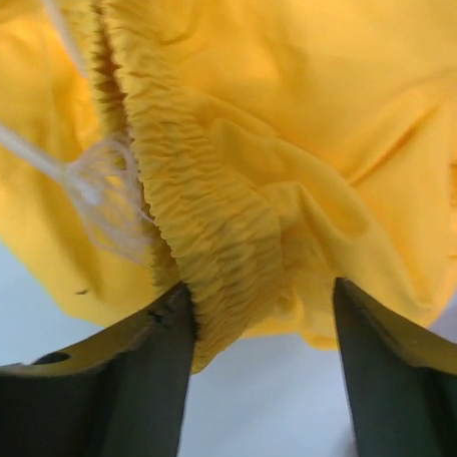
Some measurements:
Query: Reading the camera's view from left to right, is the gripper reached before the white drawstring seen at column 84, row 178?
Result: No
Query: Turned a quarter turn counterclockwise, would the gathered waistband seen at column 204, row 249 sit above the white drawstring seen at column 84, row 178 in the picture?
Result: Yes
Query: If the items were listed from top to bottom as they appear in the image, would the gathered waistband seen at column 204, row 249 come before the white drawstring seen at column 84, row 178?
Result: No
